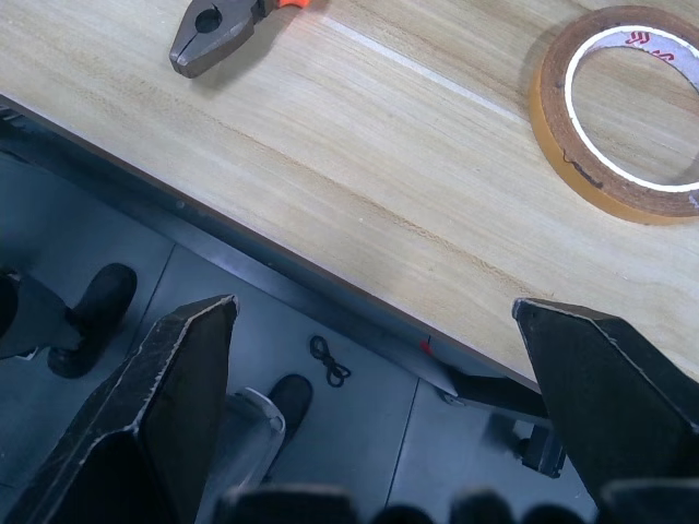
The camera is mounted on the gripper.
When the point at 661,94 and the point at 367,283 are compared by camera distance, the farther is the point at 661,94.
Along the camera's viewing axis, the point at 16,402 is 66 centimeters out.
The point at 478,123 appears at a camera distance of 20 centimeters.
